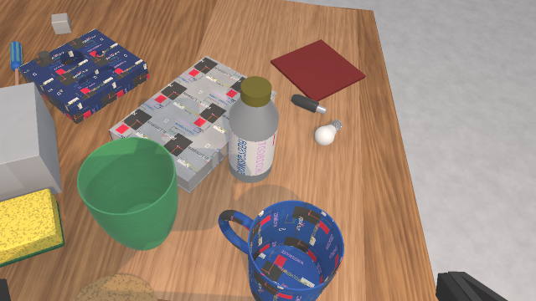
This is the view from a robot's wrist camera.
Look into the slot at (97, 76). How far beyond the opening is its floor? Approximately 0.6 centimeters.
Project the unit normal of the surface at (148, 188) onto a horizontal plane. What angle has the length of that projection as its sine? Approximately 77°.
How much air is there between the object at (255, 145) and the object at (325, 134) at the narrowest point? Approximately 6.3 centimeters.
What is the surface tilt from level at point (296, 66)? Approximately 0°.
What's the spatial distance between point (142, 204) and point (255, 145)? Approximately 13.9 centimeters.
